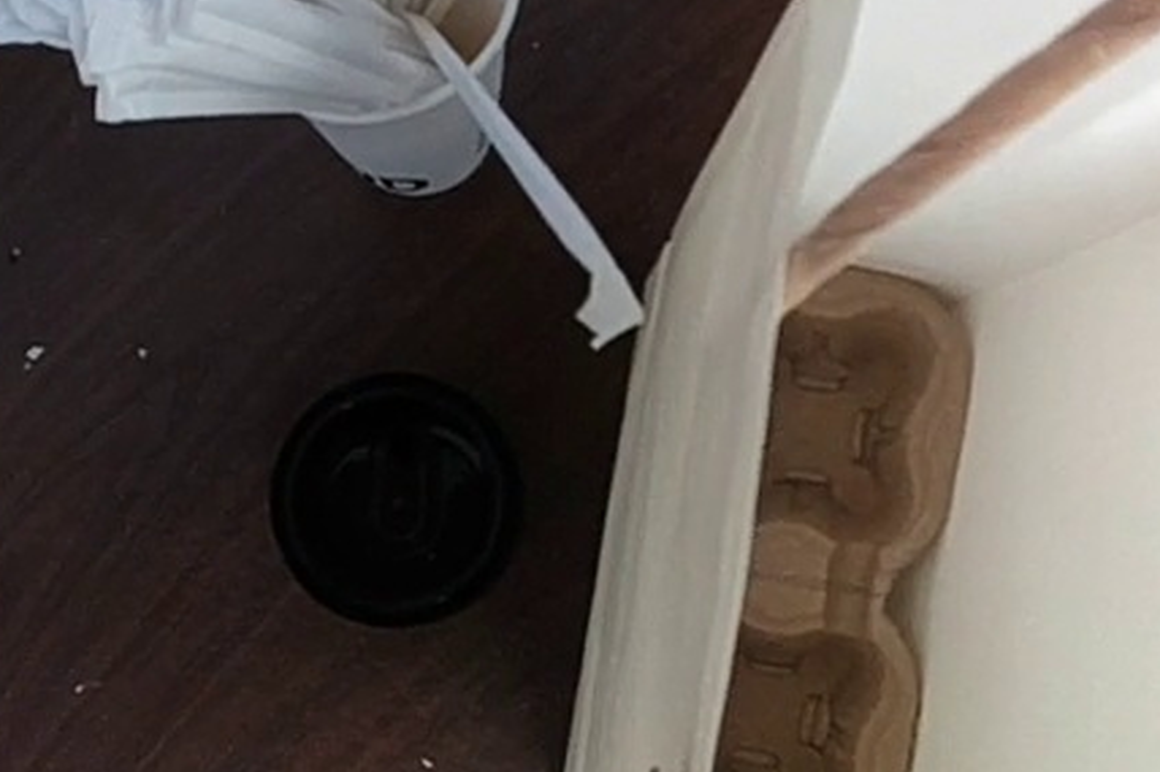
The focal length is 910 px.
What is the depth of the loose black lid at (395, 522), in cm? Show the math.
True size ≈ 8.8 cm
Opposite edges: (395, 375), (395, 627)
Size in pixels = 627 − 375 = 252 px
Distance from the camera = focal length × true size / size in pixels = 910 × 8.8 / 252 = 31.8 cm
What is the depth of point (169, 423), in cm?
32.8
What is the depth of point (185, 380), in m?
0.332
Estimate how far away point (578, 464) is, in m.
0.346
